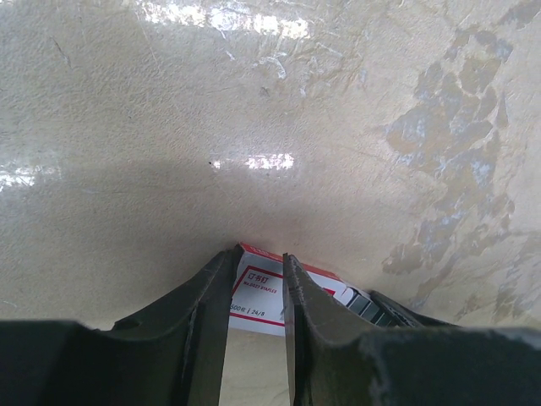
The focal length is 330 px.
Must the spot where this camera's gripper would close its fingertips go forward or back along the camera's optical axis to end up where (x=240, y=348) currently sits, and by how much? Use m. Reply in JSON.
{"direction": "forward", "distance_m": 0.031}

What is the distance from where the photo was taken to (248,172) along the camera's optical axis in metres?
0.14

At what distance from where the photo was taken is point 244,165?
13.7 cm

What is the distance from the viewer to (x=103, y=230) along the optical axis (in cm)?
12.3

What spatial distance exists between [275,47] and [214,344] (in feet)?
0.35

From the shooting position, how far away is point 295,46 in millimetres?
127

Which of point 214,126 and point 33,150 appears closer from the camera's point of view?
point 33,150

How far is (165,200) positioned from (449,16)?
0.15 m

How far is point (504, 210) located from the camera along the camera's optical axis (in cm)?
24.2

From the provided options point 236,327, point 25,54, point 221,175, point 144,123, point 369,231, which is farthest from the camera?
point 369,231

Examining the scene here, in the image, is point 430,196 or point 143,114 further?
point 430,196

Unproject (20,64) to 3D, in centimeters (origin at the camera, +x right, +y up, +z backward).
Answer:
(-7.4, 4.1, -9.4)

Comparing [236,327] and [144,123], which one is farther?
[236,327]

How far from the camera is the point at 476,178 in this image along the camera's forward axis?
0.692ft

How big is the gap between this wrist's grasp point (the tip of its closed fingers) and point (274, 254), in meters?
0.01

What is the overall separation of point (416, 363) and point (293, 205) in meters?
0.13

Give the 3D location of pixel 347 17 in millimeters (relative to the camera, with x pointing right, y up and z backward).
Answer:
(28, 75, -131)

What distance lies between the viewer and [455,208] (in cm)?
21.4

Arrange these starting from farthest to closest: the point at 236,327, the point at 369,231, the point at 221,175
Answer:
the point at 369,231 > the point at 236,327 > the point at 221,175

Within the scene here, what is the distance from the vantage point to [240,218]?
146mm

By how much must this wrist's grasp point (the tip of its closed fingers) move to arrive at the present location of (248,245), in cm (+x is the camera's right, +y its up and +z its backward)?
(-0.5, 0.6, -0.3)

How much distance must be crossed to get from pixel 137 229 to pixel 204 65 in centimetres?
6.7

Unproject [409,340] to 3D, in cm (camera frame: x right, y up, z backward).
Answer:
(1.3, -1.4, -3.3)

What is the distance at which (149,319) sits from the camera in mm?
75

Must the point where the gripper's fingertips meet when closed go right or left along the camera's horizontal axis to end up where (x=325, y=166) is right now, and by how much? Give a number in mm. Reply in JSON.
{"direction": "right", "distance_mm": 31}

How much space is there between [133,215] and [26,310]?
0.05 meters

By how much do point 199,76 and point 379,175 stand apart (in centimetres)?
10.3
